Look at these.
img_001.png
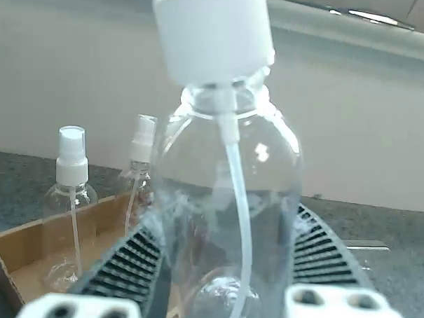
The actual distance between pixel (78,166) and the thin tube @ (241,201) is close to 196 mm.
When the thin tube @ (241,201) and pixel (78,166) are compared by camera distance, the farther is pixel (78,166).
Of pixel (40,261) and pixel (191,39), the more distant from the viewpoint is pixel (40,261).
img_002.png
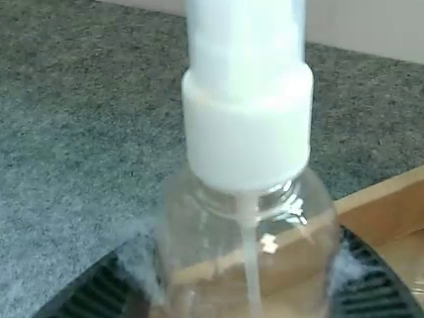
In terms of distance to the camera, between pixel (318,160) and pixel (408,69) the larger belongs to pixel (408,69).
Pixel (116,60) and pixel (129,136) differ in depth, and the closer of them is pixel (129,136).
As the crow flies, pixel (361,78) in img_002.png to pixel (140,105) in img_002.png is 140 mm.
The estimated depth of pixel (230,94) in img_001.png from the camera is 84 mm.
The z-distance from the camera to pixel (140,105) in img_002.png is 274 mm.
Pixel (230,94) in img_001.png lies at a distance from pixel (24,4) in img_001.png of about 429 mm.
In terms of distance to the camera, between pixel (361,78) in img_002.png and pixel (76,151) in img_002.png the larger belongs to pixel (361,78) in img_002.png.
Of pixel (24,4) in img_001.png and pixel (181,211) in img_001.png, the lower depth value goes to pixel (181,211) in img_001.png.
